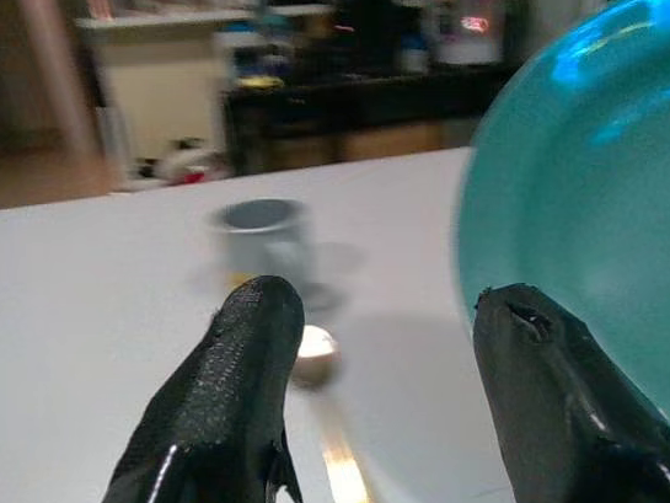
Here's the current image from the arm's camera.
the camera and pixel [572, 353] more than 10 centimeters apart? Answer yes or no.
no

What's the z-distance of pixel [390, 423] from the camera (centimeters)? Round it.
about 31 centimeters

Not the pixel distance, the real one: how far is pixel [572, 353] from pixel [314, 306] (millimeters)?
about 381 millimeters

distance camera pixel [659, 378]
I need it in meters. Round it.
about 0.18 meters

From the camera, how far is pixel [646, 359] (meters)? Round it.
about 0.19 meters

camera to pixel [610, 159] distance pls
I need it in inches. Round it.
about 8 inches

